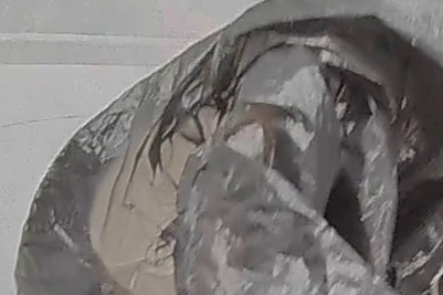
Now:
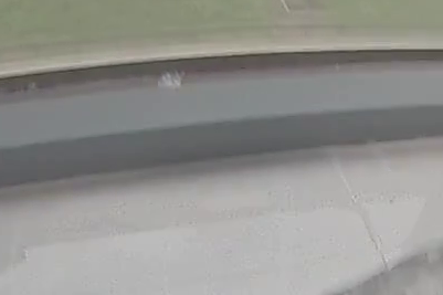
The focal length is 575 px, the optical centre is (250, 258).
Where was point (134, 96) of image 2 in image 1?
out of view
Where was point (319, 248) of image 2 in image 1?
hidden
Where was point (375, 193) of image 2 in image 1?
hidden
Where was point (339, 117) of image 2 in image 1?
out of view
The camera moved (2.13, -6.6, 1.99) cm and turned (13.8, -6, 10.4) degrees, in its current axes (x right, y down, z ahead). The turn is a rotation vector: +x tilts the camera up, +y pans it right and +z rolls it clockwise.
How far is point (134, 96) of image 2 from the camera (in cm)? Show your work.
Same point in image 1: out of view, so can't triangulate
Estimated depth ≈ 48.6 cm
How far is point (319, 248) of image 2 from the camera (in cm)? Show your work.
Same point in image 1: hidden, so can't triangulate
Estimated depth ≈ 47.1 cm
